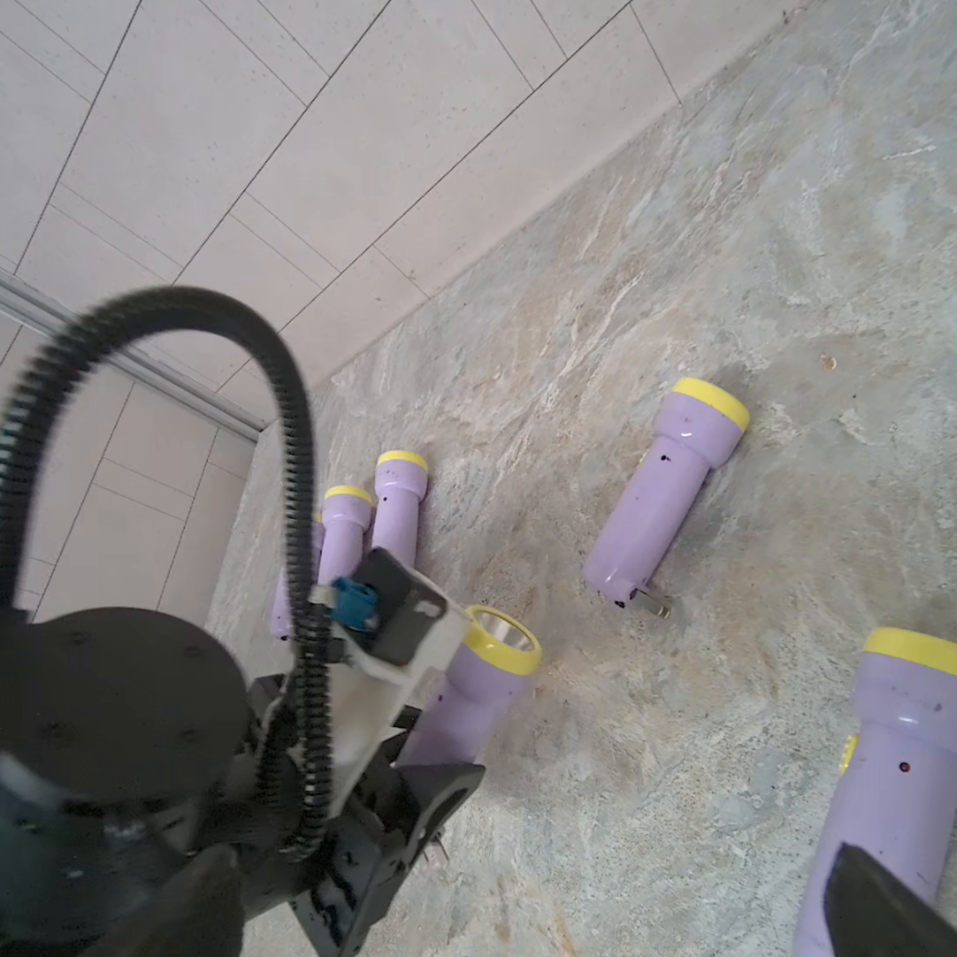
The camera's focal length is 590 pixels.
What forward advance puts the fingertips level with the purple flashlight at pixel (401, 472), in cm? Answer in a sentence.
The approach-axis offset between the TCP and the purple flashlight at pixel (401, 472) is 42.0 cm.

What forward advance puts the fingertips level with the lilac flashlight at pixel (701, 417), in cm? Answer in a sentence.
The approach-axis offset between the TCP and the lilac flashlight at pixel (701, 417) is 24.6 cm.

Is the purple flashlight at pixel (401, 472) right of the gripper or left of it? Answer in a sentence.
The lateral correction needed for the purple flashlight at pixel (401, 472) is to the left.

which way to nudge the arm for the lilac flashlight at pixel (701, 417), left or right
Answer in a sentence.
In the photo, the lilac flashlight at pixel (701, 417) is found to the right of the gripper.

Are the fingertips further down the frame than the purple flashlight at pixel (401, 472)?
Yes.

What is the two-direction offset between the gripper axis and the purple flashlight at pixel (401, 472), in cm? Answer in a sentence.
Aligning the claw with the purple flashlight at pixel (401, 472) in the gripper's frame takes 11.2 cm left and 9.9 cm down.

